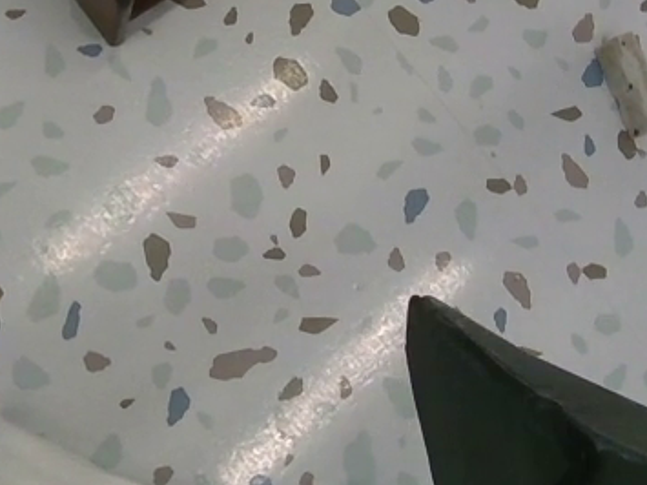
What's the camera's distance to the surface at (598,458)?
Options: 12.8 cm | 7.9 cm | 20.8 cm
7.9 cm
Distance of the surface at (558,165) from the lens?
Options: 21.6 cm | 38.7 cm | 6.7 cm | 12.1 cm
38.7 cm
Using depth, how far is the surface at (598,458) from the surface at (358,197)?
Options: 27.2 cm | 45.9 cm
27.2 cm
